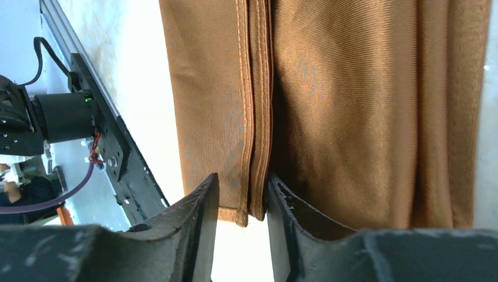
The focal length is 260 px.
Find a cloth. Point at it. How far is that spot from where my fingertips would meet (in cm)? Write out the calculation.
Where the fingertips would meet: pixel (242, 177), depth: about 14.9 cm
Cloth: pixel (327, 87), depth: about 10.8 cm
Forward = object depth - fingertip depth = 10.8 - 14.9 = -4.1 cm
Right of the fingertips: about 3.7 cm
Down from the fingertips: about -4.4 cm
Total distance = sqrt(forward^2 + right^2 + down^2) = sqrt((-4.1)^2 + 3.7^2 + (-4.4)^2) = 7.1 cm
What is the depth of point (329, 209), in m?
0.12
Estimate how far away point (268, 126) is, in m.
0.13
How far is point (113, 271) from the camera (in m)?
0.04
